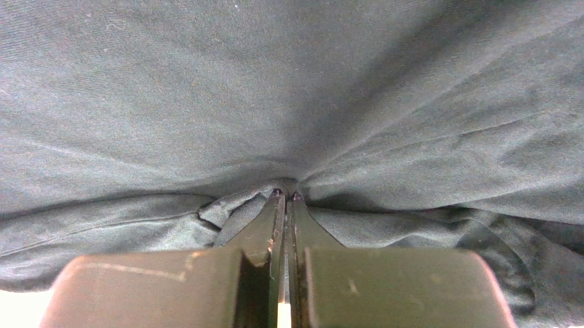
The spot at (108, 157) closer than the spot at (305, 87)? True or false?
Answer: false
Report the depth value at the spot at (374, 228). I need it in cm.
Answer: 17.4 cm
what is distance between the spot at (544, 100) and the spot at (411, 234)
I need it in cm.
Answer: 9.3 cm
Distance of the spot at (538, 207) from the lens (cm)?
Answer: 15.0 cm
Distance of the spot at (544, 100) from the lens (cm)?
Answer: 11.7 cm
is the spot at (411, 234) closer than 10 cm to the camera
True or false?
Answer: false
